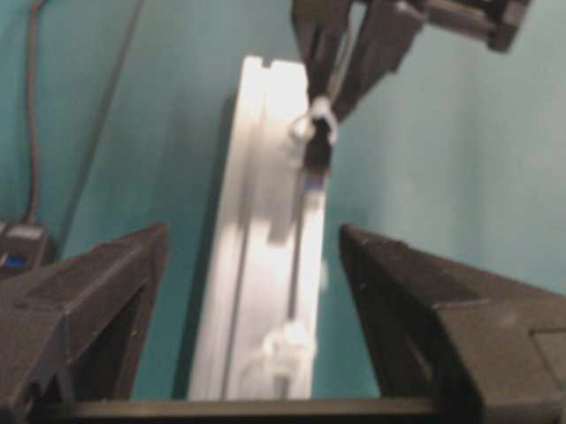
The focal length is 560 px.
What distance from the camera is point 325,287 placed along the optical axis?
13.20 inches

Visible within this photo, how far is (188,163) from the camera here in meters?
0.363

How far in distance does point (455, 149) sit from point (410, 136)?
0.032m

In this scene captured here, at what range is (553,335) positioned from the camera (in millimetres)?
77

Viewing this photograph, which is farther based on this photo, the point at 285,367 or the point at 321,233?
the point at 321,233

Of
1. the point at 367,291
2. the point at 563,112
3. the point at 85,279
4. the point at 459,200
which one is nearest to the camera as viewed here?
the point at 85,279

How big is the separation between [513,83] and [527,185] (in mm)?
89

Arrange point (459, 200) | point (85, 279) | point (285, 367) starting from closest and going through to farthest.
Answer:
point (85, 279), point (285, 367), point (459, 200)

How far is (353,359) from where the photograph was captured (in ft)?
1.041

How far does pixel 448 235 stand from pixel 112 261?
0.286 m

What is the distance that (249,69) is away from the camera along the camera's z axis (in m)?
0.379

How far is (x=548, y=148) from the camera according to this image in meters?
0.398

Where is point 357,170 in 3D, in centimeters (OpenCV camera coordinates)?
(5.6, -2.6, 37.4)

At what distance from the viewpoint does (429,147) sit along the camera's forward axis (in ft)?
1.272

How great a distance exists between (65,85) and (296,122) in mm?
162

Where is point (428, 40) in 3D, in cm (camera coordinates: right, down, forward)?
(12.0, -13.0, 43.3)

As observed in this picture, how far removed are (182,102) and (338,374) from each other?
0.671ft

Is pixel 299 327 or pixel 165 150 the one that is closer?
pixel 299 327

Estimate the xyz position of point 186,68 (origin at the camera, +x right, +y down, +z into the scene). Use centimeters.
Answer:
(-6.1, -9.9, 39.8)

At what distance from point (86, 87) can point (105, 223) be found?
106 millimetres

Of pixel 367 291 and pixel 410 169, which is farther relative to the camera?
pixel 410 169

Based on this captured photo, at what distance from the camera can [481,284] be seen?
9.3 cm

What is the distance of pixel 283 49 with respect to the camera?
414 mm
